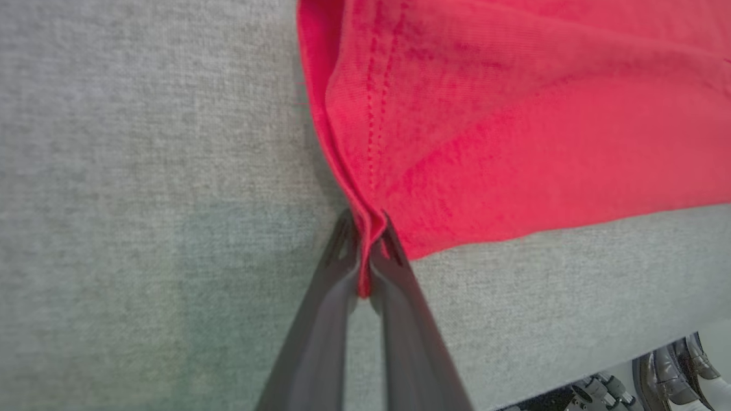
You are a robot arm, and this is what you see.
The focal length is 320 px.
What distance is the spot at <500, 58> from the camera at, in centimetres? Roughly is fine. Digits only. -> 10
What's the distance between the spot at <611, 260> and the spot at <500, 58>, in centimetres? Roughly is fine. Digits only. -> 10
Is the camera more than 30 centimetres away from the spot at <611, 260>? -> No
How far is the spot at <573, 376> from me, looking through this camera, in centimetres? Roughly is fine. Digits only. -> 14
